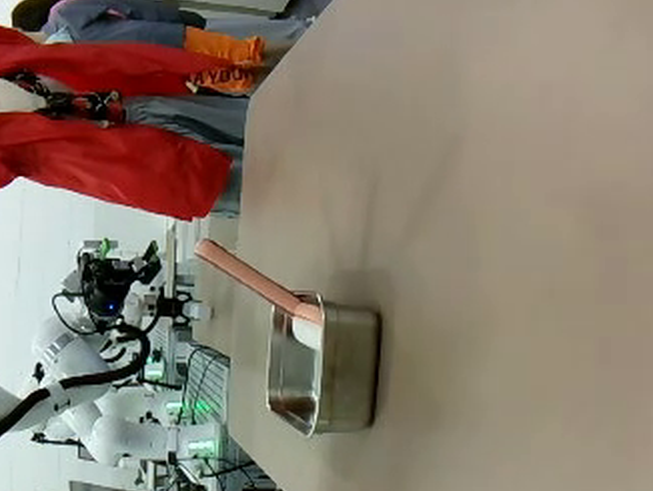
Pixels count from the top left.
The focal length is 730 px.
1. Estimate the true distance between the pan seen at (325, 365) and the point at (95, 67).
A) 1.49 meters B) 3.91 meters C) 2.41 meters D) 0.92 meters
A)
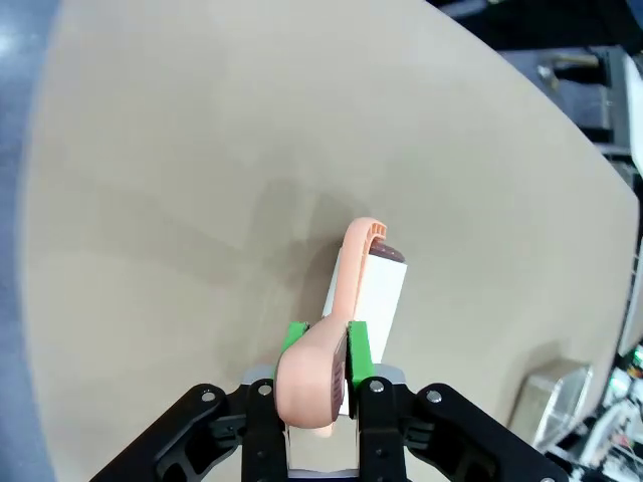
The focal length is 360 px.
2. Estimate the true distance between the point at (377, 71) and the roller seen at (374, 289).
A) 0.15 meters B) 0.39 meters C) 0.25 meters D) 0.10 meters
A)
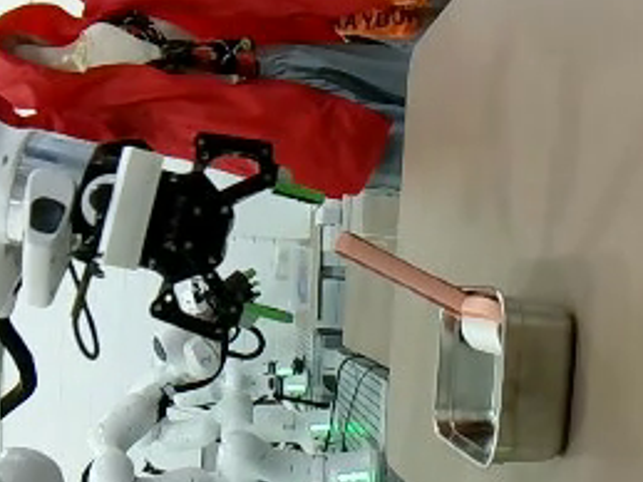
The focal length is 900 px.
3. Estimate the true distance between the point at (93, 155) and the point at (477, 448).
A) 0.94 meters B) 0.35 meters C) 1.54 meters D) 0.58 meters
B)
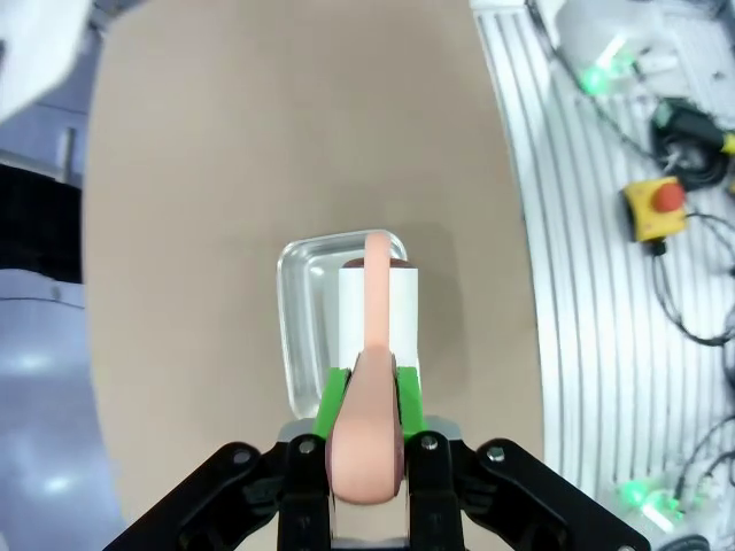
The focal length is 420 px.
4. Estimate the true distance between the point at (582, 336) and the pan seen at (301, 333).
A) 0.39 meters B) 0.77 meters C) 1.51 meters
A)
